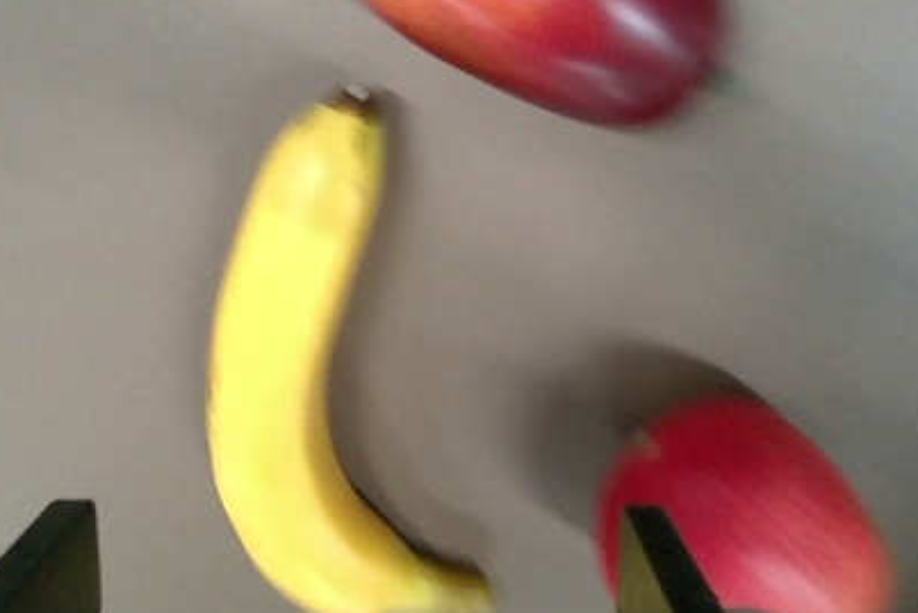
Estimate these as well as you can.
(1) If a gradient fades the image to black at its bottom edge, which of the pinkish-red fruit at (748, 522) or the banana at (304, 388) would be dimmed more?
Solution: the pinkish-red fruit
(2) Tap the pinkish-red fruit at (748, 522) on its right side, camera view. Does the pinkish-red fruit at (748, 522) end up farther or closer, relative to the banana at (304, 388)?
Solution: closer
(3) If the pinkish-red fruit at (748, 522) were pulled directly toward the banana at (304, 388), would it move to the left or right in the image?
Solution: left
